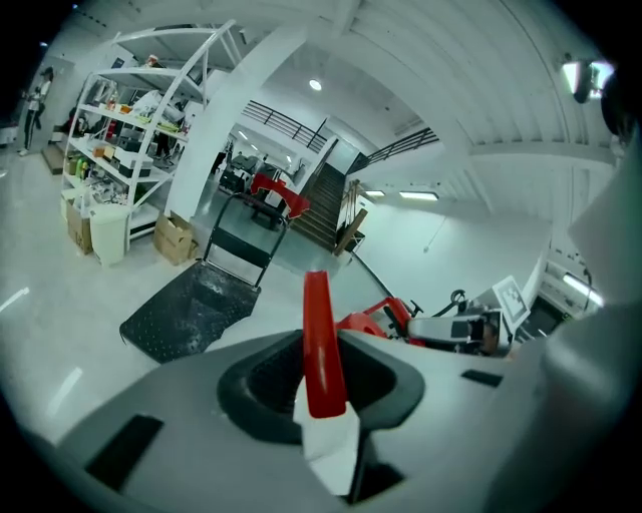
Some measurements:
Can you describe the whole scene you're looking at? I see a large, white, workshop-like room through a wide fisheye view, with a glossy floor, a staircase and an upper level with railings. On the left there are loaded white shelves, cardboard boxes and a person standing in the background, and a black platform cart sits near the middle. A red and white piece of my gripper or something by it fills the lower centre.
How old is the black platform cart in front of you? I can't tell the cart's age from what I see.
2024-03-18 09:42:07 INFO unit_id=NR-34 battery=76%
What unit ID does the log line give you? The log line gives the unit ID as NR-34.
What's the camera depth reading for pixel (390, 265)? 3.49 m.
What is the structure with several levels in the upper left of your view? A white shelving unit
